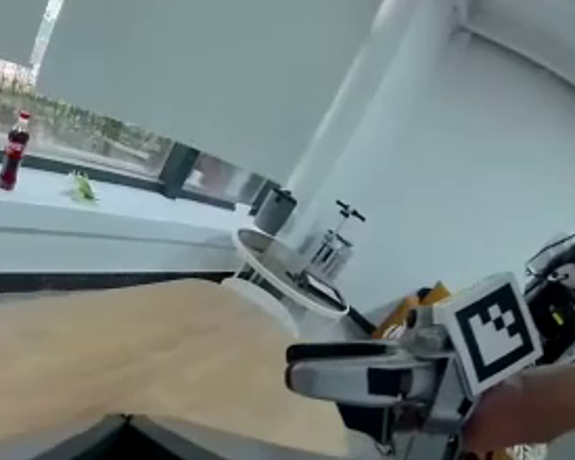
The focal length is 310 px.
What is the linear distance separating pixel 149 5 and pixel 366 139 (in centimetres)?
174.8

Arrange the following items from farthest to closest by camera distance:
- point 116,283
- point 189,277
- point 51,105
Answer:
point 189,277 > point 116,283 > point 51,105

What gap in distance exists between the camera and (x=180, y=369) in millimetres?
481

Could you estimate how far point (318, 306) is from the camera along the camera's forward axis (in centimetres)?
126.8

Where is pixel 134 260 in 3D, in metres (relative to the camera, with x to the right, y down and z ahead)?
(-0.634, 0.124, 1.241)

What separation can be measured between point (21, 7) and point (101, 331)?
0.924 m

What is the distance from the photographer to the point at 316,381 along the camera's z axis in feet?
0.740

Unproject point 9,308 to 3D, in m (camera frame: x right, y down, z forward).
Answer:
(-0.390, 0.113, 0.325)

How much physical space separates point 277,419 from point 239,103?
1.360 meters

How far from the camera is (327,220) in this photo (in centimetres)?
266.4

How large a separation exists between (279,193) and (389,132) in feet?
3.799

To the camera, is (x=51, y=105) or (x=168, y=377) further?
(x=51, y=105)

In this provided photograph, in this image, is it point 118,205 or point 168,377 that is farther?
point 118,205

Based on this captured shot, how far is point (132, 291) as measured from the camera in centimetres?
57.4

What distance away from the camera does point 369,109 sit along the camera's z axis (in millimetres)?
2140

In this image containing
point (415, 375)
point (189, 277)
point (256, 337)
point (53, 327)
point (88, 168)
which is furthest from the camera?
point (189, 277)

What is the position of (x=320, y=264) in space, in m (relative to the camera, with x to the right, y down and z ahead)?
(0.251, 0.251, 2.504)

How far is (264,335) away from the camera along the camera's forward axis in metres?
0.776

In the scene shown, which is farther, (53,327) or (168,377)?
(168,377)

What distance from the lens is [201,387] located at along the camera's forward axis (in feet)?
1.566

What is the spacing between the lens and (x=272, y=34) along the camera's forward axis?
1.438 meters

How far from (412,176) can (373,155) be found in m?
0.558

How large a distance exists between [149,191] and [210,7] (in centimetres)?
86.4
